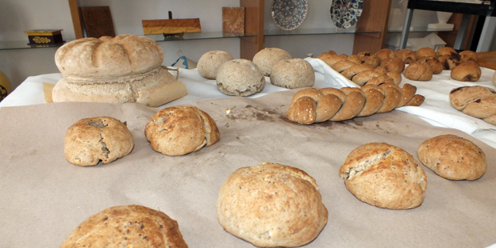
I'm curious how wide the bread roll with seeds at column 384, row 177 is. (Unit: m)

Approximately 0.119 m

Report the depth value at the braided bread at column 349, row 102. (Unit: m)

Approximately 0.705 m

